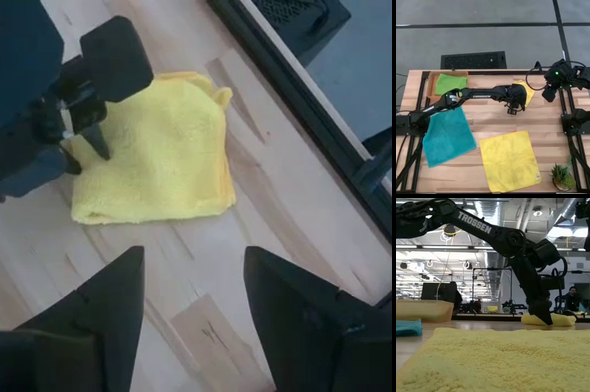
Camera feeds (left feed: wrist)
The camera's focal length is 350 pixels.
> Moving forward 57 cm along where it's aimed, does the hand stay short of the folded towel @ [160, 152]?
no
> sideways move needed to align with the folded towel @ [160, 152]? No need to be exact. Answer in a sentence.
The side-to-side move that centers the gripper on the folded towel @ [160, 152] is 1 cm to the left.
